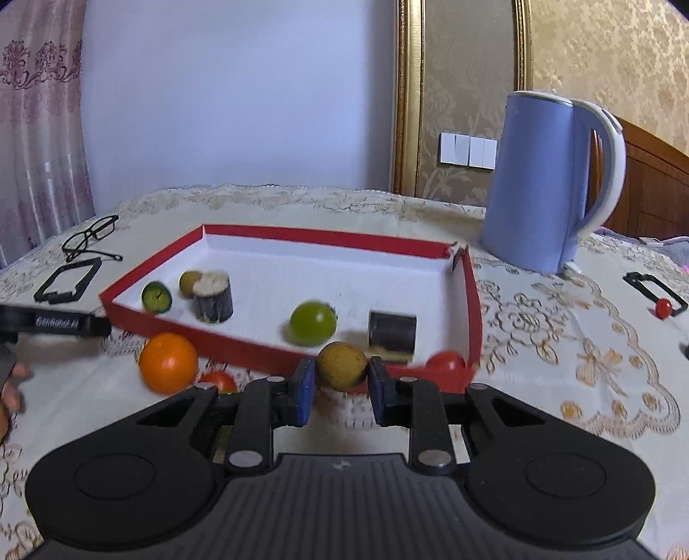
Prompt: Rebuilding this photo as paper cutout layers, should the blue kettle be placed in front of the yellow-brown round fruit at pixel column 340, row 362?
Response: no

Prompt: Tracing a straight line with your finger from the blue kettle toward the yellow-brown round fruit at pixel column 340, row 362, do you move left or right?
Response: left

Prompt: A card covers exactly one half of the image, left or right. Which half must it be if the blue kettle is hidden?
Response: right

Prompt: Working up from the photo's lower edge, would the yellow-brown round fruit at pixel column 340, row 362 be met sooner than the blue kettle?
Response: yes

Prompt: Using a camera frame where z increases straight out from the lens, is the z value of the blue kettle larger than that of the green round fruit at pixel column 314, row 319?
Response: yes

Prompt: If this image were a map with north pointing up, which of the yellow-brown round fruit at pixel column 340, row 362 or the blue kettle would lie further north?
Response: the blue kettle

